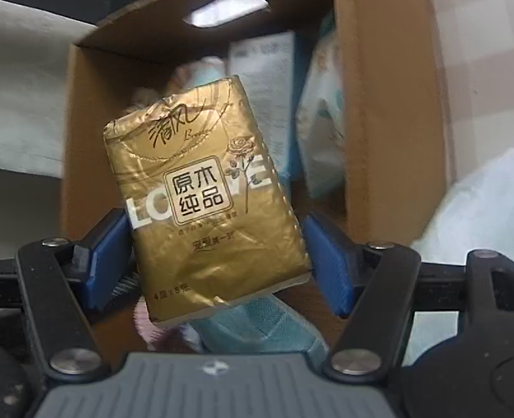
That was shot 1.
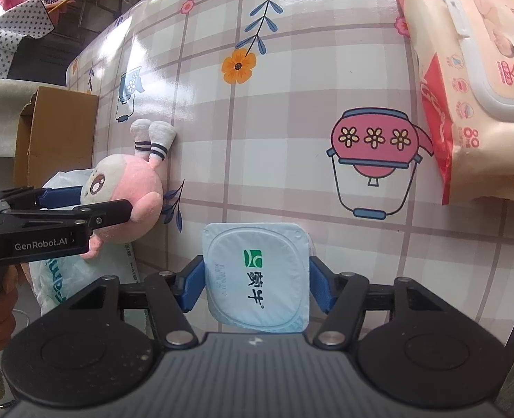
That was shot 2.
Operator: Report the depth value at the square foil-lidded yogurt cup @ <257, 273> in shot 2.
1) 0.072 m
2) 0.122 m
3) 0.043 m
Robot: 2
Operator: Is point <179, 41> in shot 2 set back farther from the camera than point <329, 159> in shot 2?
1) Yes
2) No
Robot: 1
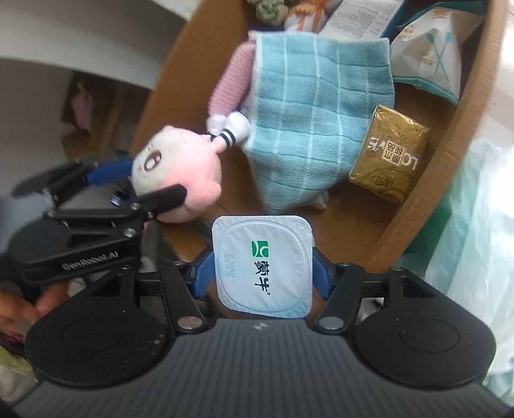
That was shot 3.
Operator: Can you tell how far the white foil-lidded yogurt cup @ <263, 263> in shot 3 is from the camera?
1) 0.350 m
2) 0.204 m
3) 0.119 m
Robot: 3
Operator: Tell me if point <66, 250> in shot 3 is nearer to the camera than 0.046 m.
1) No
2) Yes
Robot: 1
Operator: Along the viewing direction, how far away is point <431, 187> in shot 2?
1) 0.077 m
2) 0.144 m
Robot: 2
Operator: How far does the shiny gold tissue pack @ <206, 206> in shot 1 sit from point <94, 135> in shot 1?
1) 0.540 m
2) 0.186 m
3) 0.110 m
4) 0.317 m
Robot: 4
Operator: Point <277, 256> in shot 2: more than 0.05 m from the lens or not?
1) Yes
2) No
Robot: 1
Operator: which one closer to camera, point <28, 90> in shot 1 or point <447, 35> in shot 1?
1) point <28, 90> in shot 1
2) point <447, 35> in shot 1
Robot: 2
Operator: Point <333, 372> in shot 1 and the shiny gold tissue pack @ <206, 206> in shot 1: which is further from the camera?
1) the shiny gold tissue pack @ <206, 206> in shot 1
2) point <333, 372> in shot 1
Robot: 1
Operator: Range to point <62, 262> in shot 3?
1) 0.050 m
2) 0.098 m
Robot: 2
